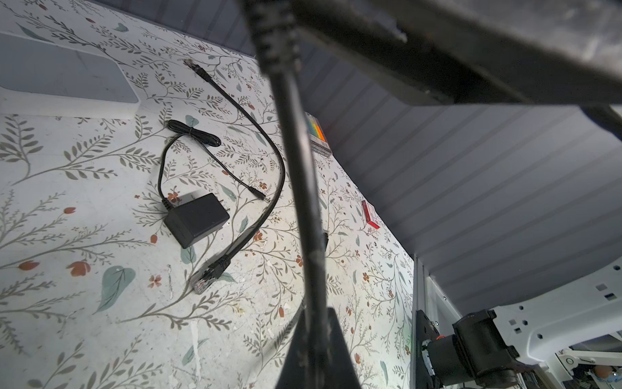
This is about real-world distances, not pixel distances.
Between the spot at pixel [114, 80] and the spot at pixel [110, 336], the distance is 242 millimeters.
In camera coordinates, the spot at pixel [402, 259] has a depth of 599 millimeters.
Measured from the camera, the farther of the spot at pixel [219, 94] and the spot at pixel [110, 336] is the spot at pixel [219, 94].
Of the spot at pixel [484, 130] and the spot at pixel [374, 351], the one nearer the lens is the spot at pixel [374, 351].
